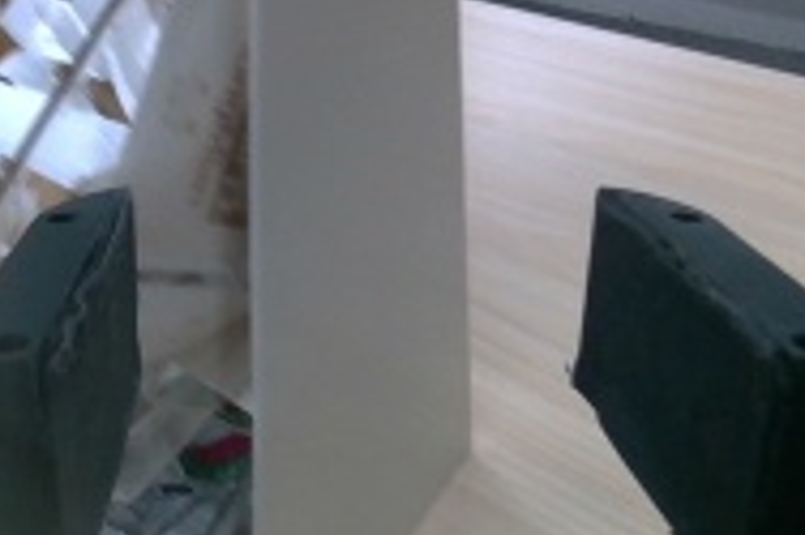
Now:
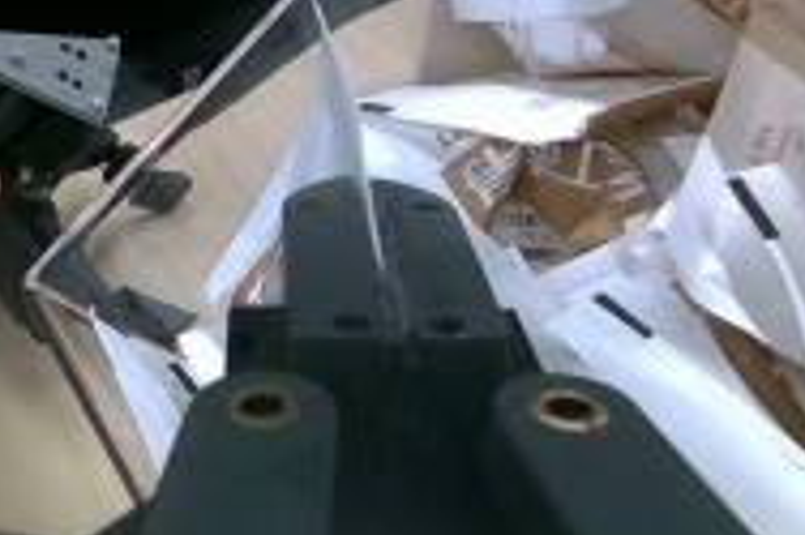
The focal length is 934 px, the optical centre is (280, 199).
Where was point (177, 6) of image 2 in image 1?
out of view
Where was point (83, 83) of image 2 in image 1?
out of view
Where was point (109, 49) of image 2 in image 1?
out of view
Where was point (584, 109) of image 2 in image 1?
out of view
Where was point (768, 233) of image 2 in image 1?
out of view
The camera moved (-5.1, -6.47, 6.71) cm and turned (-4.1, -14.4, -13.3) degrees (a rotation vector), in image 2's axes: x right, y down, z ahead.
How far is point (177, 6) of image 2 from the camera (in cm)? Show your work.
Match in image 1: out of view, so can't triangulate
Estimated depth ≈ 79.0 cm
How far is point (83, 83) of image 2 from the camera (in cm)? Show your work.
Match in image 1: out of view, so can't triangulate
Estimated depth ≈ 37.8 cm
